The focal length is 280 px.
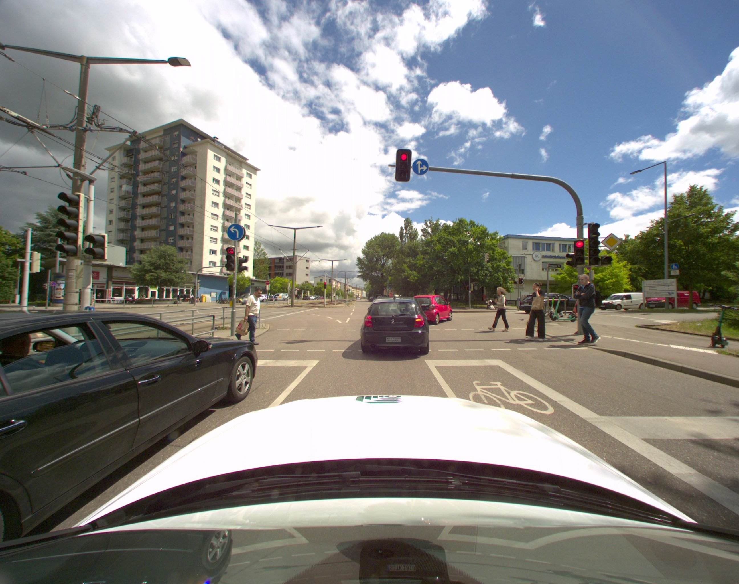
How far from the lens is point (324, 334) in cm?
1024

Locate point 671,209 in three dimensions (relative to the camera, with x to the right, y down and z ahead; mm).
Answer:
(21040, -5660, 19615)

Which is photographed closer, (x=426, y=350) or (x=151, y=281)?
(x=426, y=350)

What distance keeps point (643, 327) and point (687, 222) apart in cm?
1210

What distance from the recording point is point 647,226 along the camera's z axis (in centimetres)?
1991

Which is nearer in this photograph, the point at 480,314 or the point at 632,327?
the point at 632,327

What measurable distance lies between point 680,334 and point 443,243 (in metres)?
29.8

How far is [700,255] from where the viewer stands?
59.3ft

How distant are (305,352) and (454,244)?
34.1 metres

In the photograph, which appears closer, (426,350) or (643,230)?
(426,350)

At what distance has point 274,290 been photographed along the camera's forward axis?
69.7m

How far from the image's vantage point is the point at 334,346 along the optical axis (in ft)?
25.6

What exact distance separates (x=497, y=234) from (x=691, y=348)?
106ft

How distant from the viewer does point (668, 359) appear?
5.53 m

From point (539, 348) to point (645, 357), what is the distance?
1.98 metres

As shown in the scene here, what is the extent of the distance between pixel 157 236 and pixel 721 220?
88.0 m

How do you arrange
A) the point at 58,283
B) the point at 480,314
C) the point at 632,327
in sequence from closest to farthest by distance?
the point at 632,327
the point at 480,314
the point at 58,283

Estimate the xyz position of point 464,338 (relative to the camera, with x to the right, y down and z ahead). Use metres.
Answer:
(2.93, 1.55, 9.06)

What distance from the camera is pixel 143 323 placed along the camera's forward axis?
8.89ft

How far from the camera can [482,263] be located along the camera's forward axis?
113ft

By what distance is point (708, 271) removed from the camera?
18450 millimetres

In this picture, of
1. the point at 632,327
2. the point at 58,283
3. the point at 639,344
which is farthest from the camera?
the point at 58,283

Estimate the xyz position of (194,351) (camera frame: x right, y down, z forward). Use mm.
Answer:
(-2009, 670, 3089)
